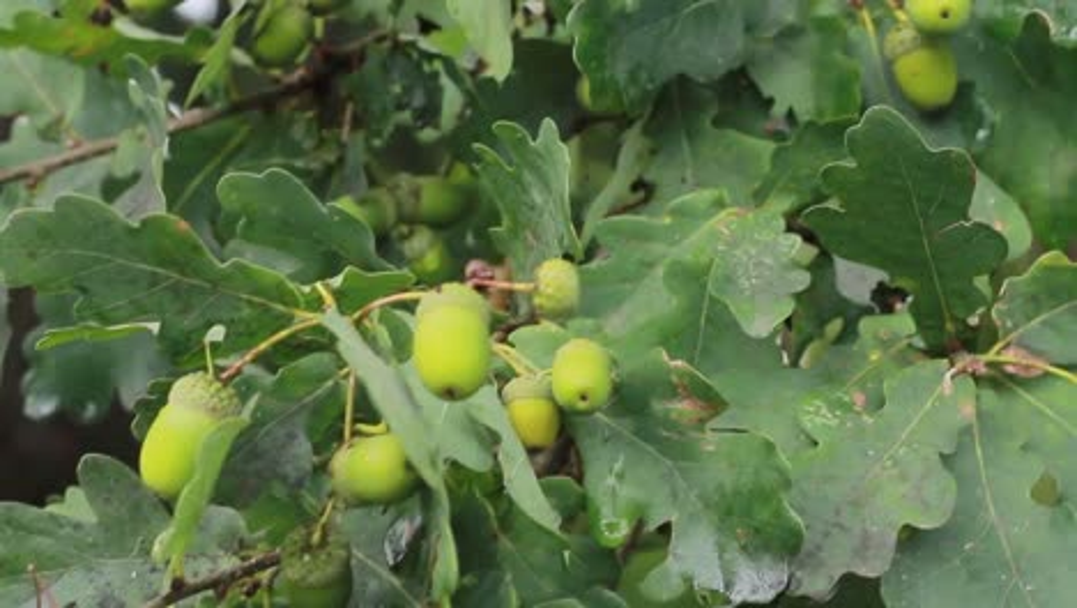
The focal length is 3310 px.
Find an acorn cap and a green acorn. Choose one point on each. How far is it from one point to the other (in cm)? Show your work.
Acorn cap: at (454, 300), depth ≈ 71.7 cm
Green acorn: at (182, 431), depth ≈ 71.5 cm
Gap in the image plane ≈ 6.5 cm
Depth gap = 71.7 − 71.5 = 0.2 cm
Straight-line distance = √(gap in the image plane² + depth gap²) = √(6.5² + 0.2²) = 6.5 cm
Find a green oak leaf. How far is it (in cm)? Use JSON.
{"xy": [410, 438], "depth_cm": 68.4}
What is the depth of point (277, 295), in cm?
74.2
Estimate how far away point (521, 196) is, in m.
0.807
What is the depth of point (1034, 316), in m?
0.788
